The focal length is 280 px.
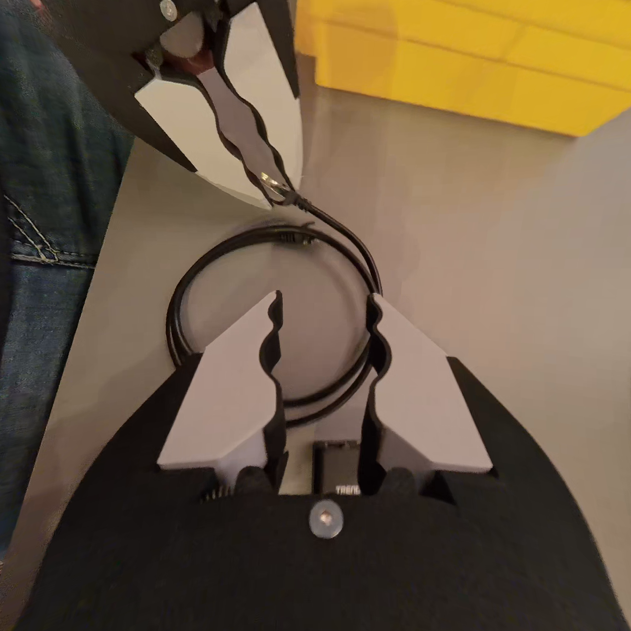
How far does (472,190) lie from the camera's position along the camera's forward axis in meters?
0.254

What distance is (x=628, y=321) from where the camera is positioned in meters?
0.250

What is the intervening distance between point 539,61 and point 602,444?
30.4 centimetres

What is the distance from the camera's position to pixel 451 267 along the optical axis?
0.240 m

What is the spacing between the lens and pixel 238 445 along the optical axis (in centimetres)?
6.5

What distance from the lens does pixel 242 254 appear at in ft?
0.728

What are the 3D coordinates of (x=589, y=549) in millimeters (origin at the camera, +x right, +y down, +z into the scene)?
(48, 41, 47)

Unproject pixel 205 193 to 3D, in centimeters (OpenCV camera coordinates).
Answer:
(-8.4, -9.4, 22.6)

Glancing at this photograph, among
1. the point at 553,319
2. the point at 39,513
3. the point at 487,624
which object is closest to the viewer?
the point at 487,624

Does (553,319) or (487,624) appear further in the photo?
(553,319)

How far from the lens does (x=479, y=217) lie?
25.0 centimetres

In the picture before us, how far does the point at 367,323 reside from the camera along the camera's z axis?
0.131m

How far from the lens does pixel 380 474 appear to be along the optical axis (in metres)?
0.189

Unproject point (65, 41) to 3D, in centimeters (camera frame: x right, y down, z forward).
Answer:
(-9.5, -10.4, 11.5)

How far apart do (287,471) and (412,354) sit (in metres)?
0.154

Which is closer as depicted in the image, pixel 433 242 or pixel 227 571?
pixel 227 571

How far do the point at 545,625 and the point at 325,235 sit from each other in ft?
0.695

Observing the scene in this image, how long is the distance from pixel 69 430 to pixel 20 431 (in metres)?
0.047

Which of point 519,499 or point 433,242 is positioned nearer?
point 519,499

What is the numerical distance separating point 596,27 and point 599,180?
0.143m

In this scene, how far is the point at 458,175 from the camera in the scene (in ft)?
0.836

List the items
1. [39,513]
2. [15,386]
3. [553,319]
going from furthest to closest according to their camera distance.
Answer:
[553,319]
[15,386]
[39,513]
